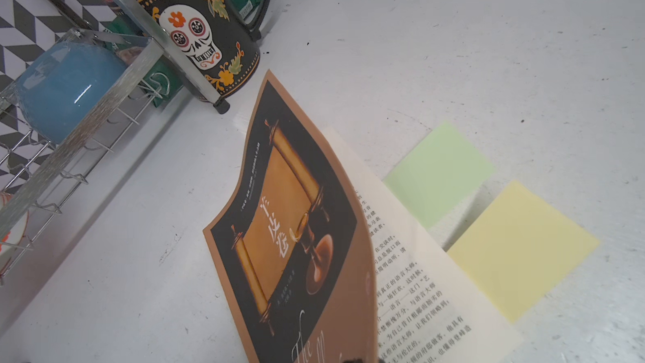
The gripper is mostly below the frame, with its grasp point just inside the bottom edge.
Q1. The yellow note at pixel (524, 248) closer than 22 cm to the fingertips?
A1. yes

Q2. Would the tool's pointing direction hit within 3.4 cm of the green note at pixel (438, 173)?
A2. no

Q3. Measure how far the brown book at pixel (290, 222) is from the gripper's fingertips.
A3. ~11 cm

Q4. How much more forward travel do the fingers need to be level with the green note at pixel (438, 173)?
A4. ~13 cm

